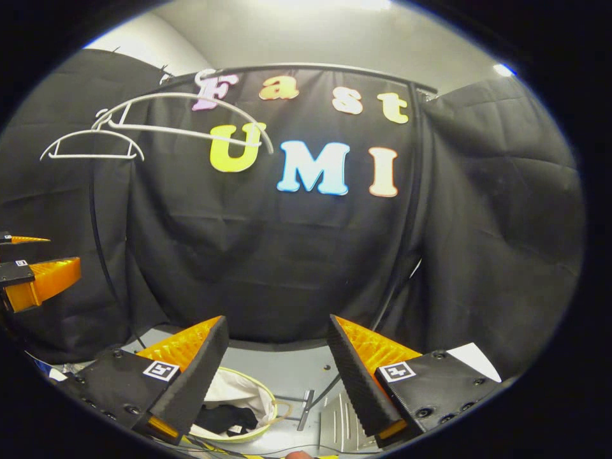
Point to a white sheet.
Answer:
(473, 360)

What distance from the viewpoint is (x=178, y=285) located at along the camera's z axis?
91.6cm

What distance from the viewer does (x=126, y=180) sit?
0.812m

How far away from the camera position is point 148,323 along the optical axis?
0.883 m

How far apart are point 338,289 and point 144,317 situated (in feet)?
4.046

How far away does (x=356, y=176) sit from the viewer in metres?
0.973

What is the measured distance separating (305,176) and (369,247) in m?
0.519

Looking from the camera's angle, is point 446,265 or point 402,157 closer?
point 446,265

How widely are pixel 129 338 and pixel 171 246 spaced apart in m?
0.762

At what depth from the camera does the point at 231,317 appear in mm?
1004

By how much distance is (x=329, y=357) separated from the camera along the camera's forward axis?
3.413 ft

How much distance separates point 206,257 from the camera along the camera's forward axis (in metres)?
0.931

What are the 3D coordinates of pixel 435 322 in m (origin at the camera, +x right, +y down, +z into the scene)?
(0.654, 0.499, 0.756)

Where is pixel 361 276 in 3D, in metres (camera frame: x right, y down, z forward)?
(0.308, 0.291, 1.066)

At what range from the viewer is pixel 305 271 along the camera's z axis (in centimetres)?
101.6

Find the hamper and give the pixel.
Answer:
(237, 395)

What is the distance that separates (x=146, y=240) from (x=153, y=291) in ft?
1.164
